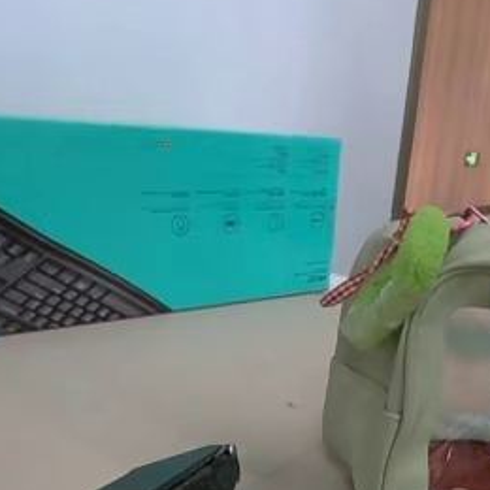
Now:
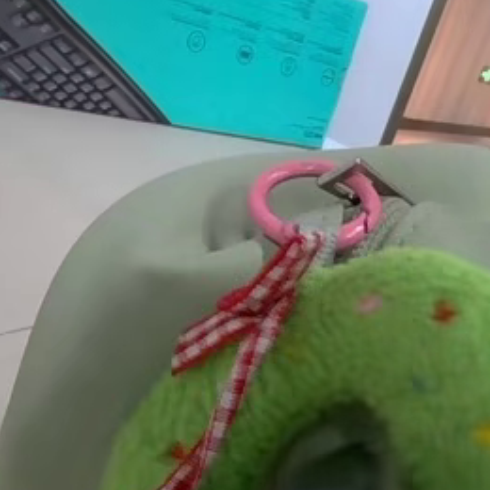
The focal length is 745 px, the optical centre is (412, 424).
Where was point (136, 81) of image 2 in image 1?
[129, 280]
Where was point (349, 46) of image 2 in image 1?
[332, 184]
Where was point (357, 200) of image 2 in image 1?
moved
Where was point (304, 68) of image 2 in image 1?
[292, 219]
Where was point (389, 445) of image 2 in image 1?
moved
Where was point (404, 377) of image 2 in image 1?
moved
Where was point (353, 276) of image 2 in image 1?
moved
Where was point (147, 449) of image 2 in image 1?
moved
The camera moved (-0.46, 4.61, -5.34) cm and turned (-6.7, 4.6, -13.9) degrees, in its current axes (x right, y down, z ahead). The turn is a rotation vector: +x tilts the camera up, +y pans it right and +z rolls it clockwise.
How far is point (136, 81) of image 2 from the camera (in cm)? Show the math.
Same point in image 1: (129, 280)
Lens distortion: too large to triangulate
Depth by eye ≈ 65.7 cm
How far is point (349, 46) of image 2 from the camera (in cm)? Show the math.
Same point in image 1: (332, 184)
Lens distortion: too large to triangulate
Depth by eye ≈ 81.6 cm
